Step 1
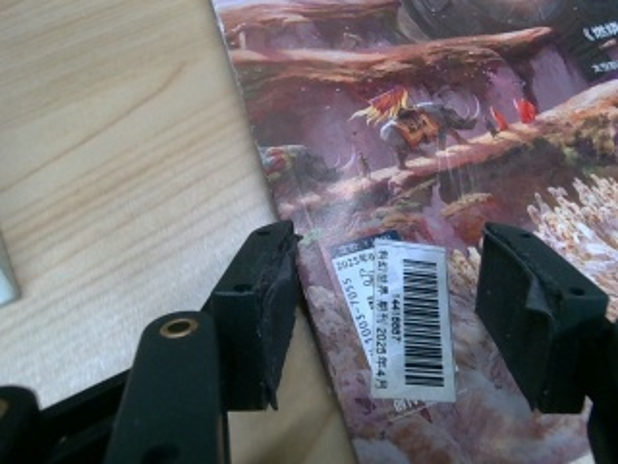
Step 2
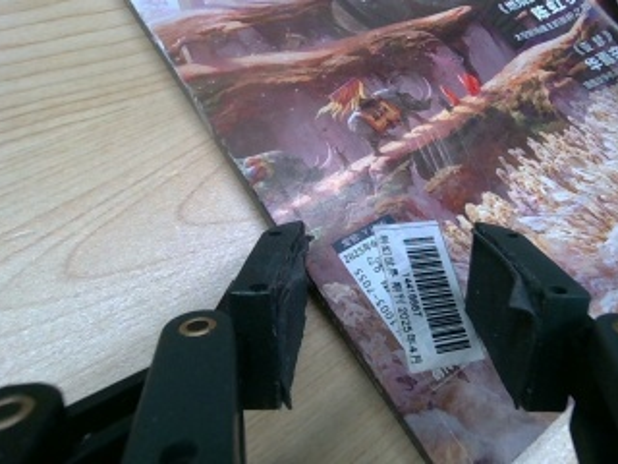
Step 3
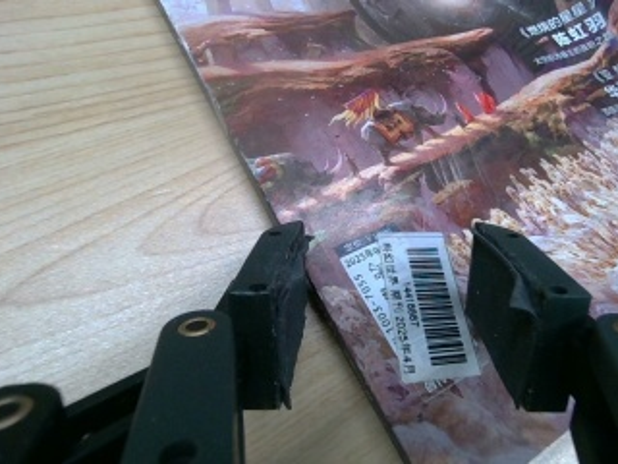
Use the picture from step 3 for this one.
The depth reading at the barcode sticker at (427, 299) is ten centimetres.
